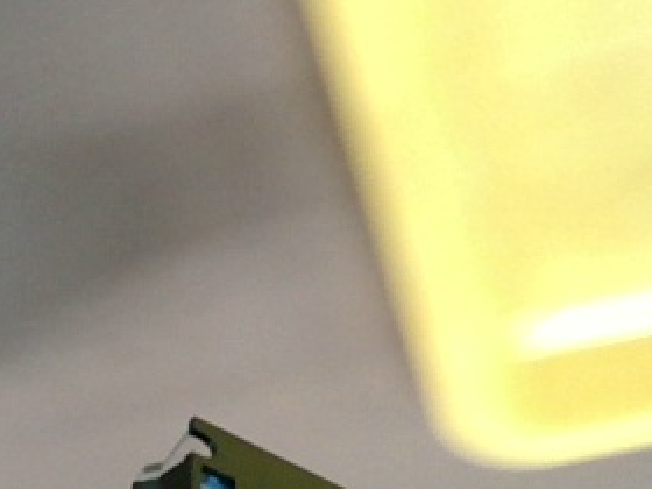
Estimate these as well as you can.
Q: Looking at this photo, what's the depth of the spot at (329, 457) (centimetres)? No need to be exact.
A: 35
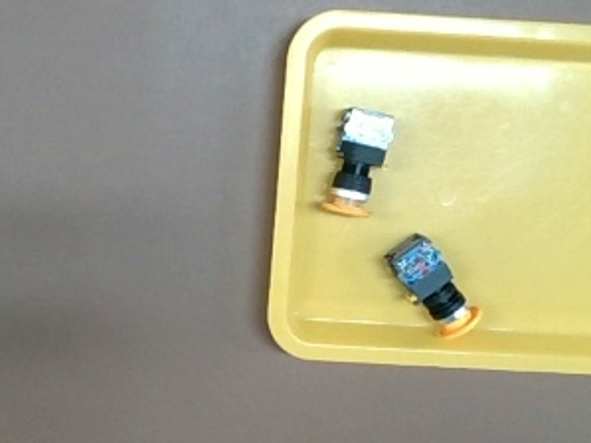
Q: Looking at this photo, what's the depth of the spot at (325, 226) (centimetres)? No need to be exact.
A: 62
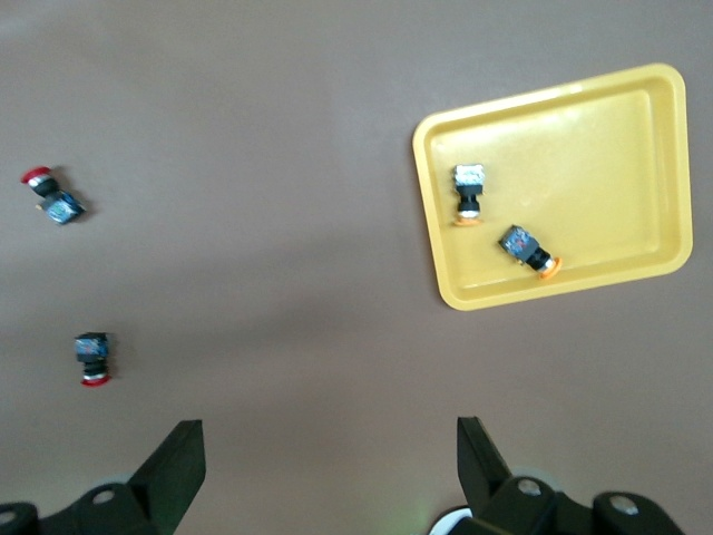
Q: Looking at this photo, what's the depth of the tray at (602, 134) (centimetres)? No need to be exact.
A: 56
